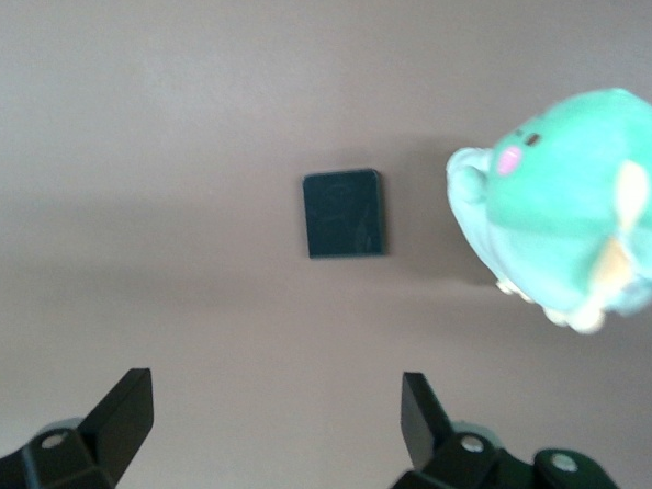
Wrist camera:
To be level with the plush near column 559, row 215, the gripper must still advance 59 mm.
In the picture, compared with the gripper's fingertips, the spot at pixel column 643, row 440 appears lower.
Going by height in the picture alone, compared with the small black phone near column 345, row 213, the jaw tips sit lower.
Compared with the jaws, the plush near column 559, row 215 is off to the right.
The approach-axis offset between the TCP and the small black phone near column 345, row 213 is 245 mm.
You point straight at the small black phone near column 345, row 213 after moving 47 mm to the right and 45 mm up.
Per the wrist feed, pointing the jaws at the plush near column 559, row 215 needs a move up.
